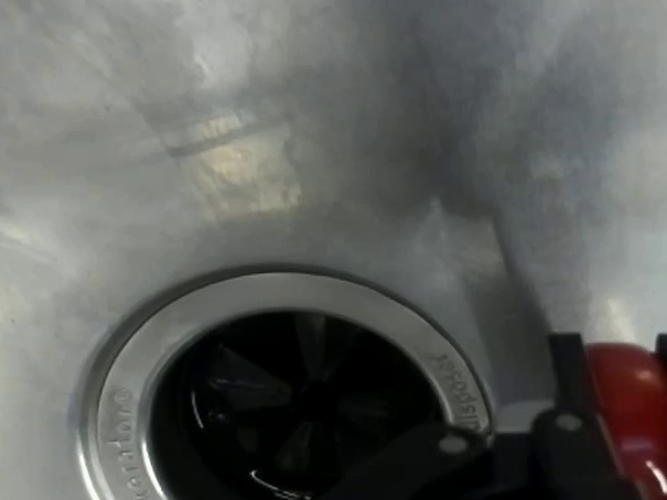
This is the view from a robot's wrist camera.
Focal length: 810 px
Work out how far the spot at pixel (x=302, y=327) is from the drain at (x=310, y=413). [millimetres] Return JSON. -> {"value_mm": 35}
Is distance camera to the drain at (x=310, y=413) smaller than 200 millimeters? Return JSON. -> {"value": false}
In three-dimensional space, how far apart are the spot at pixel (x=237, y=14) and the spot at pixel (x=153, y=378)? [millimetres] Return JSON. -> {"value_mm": 102}
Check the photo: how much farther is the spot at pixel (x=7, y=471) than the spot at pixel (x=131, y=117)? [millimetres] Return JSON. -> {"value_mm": 41}
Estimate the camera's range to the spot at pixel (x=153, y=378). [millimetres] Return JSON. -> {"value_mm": 235}
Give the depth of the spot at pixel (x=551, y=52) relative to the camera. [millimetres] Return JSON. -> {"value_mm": 187}
